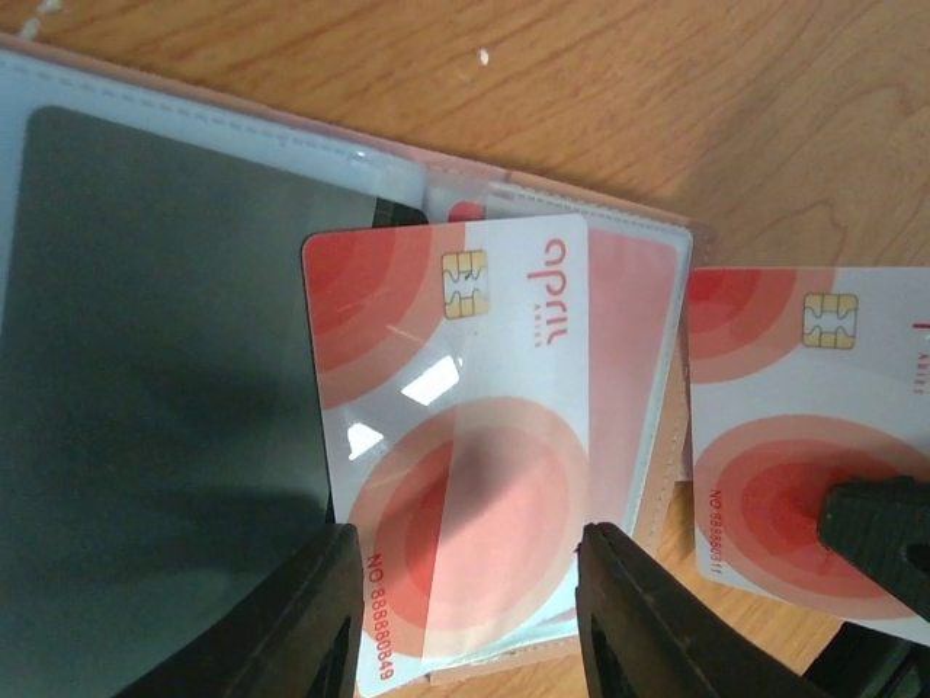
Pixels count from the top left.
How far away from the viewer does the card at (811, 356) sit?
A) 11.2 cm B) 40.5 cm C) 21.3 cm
A
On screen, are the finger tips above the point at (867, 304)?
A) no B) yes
A
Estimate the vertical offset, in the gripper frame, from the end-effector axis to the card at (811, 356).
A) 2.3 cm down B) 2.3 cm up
B
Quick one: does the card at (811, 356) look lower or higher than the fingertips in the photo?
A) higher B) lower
A
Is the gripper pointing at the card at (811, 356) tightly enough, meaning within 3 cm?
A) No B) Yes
A
